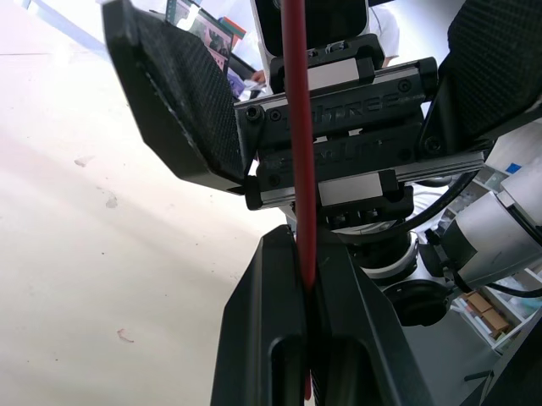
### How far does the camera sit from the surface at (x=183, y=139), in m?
0.06

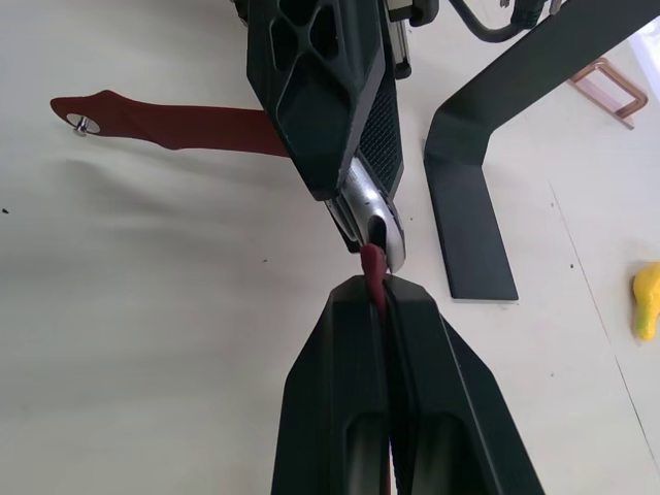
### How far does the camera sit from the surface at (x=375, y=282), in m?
0.08

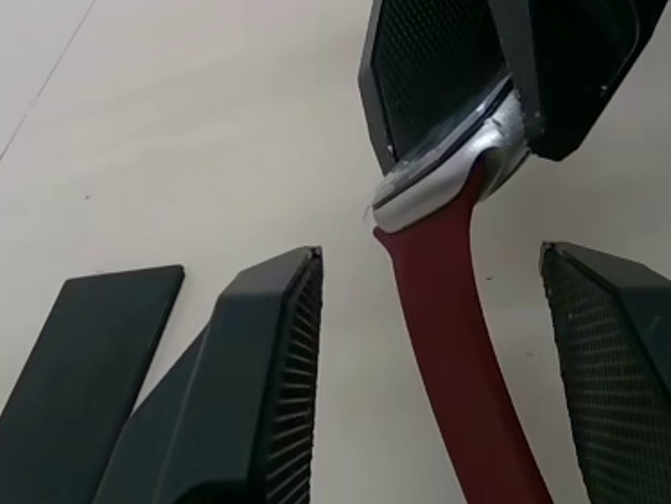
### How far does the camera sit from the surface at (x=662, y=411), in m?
0.06

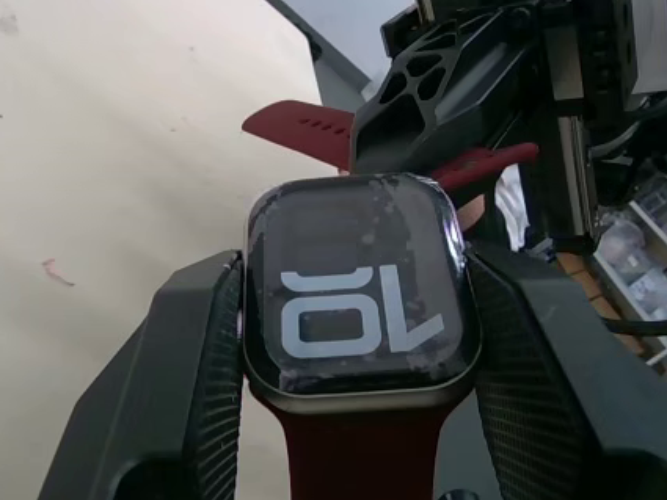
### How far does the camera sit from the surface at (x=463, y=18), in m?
0.15

